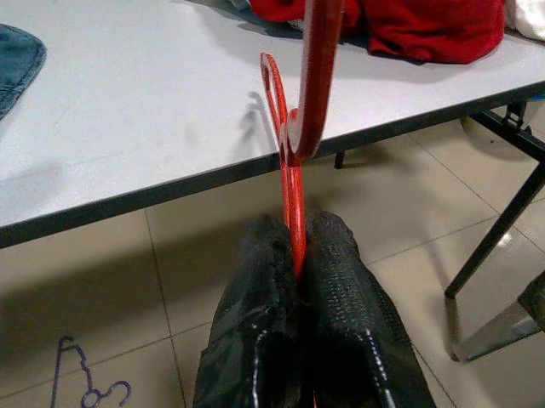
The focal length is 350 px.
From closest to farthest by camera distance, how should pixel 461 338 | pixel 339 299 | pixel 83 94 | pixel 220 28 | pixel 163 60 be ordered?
pixel 339 299 → pixel 83 94 → pixel 163 60 → pixel 220 28 → pixel 461 338

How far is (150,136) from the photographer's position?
0.237m

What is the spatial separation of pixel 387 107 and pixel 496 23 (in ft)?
0.555

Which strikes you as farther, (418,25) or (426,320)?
(426,320)

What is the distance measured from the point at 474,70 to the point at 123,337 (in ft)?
2.982

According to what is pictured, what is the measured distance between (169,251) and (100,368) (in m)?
0.339

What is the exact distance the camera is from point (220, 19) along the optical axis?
0.404m

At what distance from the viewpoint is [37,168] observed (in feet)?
0.698

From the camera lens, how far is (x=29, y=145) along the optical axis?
0.229m

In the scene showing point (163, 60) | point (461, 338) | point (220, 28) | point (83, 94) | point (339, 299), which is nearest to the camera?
point (339, 299)

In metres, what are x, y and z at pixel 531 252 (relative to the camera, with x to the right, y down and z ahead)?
(0.785, 0.146, 1.042)

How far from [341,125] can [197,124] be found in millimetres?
104

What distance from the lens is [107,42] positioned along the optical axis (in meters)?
0.355

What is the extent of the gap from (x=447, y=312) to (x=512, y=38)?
0.747 meters

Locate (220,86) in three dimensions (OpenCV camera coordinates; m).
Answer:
(-0.045, -0.099, 0.286)

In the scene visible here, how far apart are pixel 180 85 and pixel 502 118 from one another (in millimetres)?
628

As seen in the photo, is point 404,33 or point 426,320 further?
point 426,320

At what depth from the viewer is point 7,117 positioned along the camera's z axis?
0.252 m

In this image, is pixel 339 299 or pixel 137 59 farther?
pixel 137 59

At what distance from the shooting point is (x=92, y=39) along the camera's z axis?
362 mm

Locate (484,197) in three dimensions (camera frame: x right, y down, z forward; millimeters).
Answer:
(734, -22, 1195)

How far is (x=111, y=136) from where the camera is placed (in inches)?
9.33

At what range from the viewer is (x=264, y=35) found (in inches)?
14.46
